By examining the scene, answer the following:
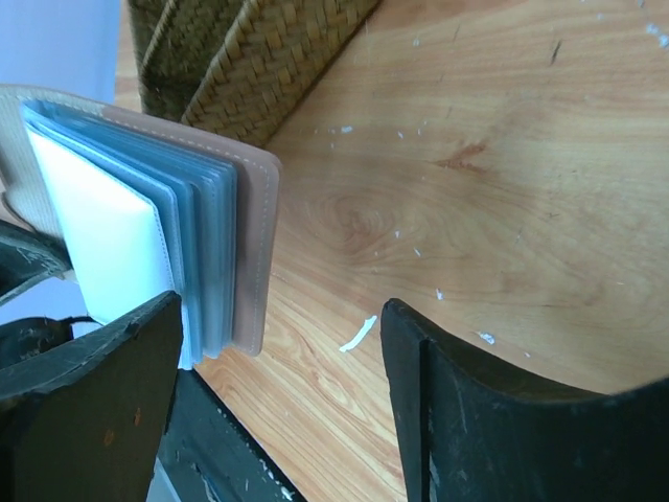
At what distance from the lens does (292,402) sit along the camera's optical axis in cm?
27.2

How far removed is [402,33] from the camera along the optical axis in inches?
8.14

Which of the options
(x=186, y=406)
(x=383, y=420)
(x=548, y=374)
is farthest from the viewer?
(x=186, y=406)

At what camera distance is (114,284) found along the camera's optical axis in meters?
0.156

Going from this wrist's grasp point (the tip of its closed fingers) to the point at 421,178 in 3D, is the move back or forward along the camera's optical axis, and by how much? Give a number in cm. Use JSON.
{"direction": "forward", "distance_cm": 5.0}

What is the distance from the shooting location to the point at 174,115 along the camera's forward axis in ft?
1.021

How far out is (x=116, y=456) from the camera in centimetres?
9.4

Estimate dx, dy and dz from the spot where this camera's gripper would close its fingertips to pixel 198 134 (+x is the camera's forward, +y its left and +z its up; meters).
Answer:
(-0.021, 0.022, 0.051)

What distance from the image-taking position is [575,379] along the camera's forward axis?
0.151m

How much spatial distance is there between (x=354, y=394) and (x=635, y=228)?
145 mm

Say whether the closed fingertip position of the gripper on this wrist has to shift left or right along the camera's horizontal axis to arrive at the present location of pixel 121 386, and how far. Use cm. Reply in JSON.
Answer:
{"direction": "left", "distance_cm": 2.9}

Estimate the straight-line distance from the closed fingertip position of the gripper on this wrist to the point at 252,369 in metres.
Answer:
0.178

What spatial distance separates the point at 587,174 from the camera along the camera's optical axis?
0.148 meters

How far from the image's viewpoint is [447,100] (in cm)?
18.9

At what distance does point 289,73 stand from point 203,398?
27.2 cm

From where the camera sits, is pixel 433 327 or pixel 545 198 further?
pixel 545 198

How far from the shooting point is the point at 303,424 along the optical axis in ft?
0.863

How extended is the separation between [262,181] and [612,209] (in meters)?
0.107

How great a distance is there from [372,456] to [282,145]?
0.184m

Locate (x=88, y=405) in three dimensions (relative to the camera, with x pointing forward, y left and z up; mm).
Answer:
(81, 46, -29)

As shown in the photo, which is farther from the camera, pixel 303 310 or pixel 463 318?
pixel 303 310

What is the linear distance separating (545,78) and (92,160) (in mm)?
149

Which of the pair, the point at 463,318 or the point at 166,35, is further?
the point at 166,35

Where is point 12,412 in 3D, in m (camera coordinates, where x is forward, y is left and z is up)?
(0.059, 0.045, -0.023)

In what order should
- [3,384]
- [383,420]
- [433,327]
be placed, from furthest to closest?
[383,420], [433,327], [3,384]

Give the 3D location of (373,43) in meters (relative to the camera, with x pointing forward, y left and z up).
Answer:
(0.222, -0.019, 0.102)

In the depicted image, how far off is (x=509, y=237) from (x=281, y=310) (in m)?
0.155
